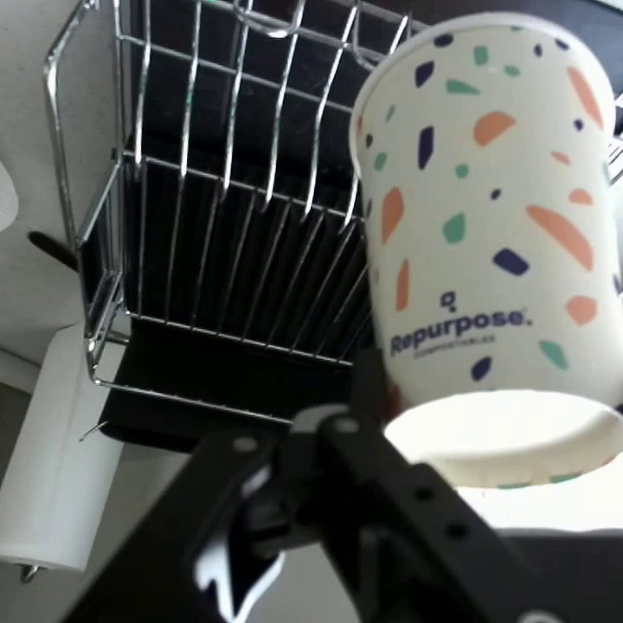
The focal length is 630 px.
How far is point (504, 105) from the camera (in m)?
0.158
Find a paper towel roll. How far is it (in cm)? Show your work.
Location: (57, 459)
Opposite edges: (18, 435), (117, 468)
Size in pixels = √((117 - 18)² + (468 - 435)²) = 104 px
Real size ≈ 12.5 cm
Distance = focal length · real size / size in pixels = 630 · 12.5 / 104 = 75.7 cm
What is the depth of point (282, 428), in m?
0.620
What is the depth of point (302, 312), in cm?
58.8
